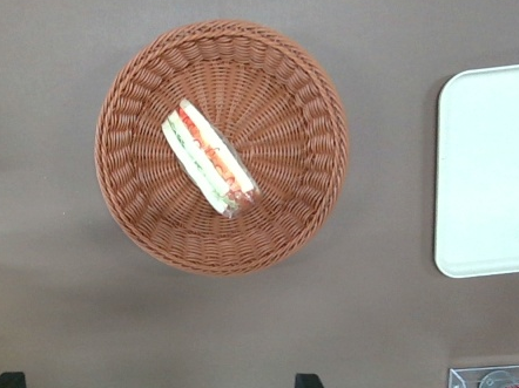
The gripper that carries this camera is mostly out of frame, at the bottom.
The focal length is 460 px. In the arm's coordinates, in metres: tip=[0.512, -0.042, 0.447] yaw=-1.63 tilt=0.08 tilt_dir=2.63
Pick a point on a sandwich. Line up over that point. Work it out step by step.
Sandwich: pixel (209, 158)
Going straight down, the gripper lands at: (198, 196)
Gap right in the image ~ 0.015 m
Gap up in the image ~ 0.053 m
Image right, in the arm's axes = (cos(yaw), sin(yaw)) = (cos(-1.63), sin(-1.63)) = (-0.059, -0.998)
Image up, in the arm's axes = (-sin(yaw), cos(yaw)) = (0.998, -0.059)
Move = gap right * image right + gap up * image up = 0.015 * (-0.059, -0.998) + 0.053 * (0.998, -0.059) = (0.052, -0.018) m
Target = tip + move = (0.512, -0.042) + (0.052, -0.018) = (0.564, -0.060) m
Length of the move = sqrt(0.052**2 + (-0.018)**2) = 0.055 m
Lined up to begin with (within 0.02 m)? 0.055 >= 0.02, so no
